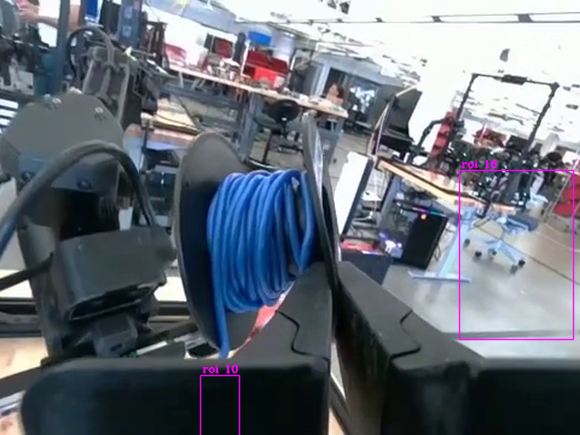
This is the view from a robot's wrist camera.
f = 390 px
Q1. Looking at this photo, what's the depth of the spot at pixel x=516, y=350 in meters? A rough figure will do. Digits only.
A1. 2.6

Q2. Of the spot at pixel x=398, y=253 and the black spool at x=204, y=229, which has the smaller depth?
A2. black spool at x=204, y=229

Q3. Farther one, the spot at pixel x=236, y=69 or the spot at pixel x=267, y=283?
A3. spot at pixel x=236, y=69

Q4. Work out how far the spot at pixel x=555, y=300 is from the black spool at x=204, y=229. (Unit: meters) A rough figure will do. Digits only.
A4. 4.5

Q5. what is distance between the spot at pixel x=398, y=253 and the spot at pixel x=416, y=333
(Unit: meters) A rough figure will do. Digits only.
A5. 3.7

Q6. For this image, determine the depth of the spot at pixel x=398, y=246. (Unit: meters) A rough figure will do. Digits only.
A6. 3.6

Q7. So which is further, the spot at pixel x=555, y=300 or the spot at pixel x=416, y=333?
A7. spot at pixel x=555, y=300

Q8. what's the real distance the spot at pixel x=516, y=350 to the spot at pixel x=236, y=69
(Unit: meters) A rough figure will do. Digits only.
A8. 4.6

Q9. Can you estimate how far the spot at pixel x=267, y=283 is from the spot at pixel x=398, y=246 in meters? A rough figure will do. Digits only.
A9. 3.6

